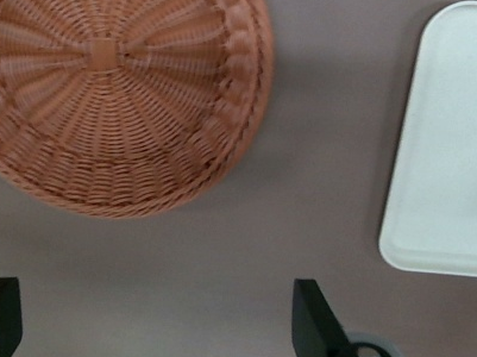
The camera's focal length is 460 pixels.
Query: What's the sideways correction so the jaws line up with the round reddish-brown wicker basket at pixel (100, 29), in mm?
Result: About 71 mm left.
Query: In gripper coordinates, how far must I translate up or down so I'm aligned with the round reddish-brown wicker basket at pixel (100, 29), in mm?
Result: Move the gripper 105 mm up.
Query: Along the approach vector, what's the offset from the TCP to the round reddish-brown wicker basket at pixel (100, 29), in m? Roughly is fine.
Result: Still 0.27 m.
